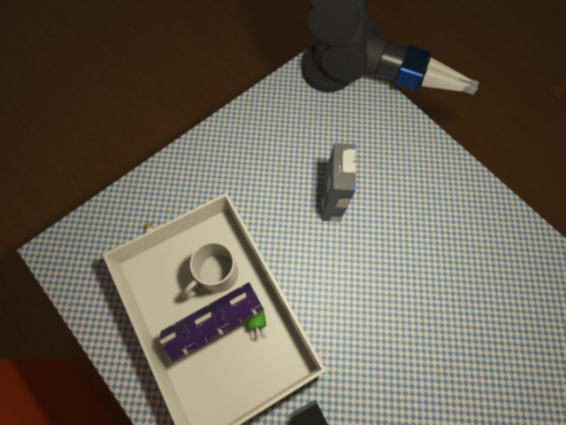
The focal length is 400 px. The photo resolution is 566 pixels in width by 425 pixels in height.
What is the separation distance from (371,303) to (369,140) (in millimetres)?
374

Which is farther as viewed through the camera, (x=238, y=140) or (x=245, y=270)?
(x=238, y=140)

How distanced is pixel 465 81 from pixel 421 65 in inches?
4.20

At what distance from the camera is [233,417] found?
0.726m

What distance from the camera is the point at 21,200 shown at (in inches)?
70.96

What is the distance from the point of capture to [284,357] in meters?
0.762

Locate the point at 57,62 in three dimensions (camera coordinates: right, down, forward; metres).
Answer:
(-1.169, -0.776, 2.062)

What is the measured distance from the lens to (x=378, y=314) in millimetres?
796

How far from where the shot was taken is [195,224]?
0.842 m

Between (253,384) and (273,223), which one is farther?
(273,223)

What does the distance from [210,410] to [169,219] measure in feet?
1.265

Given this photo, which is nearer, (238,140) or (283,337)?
(283,337)

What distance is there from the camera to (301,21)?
7.190 ft

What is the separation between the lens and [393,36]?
2.171 m

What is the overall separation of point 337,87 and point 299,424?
2.370 feet

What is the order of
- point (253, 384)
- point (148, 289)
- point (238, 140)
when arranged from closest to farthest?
point (253, 384)
point (148, 289)
point (238, 140)

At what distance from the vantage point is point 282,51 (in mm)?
2119

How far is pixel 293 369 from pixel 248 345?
0.095 meters

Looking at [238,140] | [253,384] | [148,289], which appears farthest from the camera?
[238,140]

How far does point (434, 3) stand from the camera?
226.0 centimetres

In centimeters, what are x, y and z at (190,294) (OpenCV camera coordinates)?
(-17.5, 15.5, 75.5)

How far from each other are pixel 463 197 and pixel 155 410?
76.5 cm

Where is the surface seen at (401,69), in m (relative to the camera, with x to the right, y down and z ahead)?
(0.251, -0.302, 0.842)
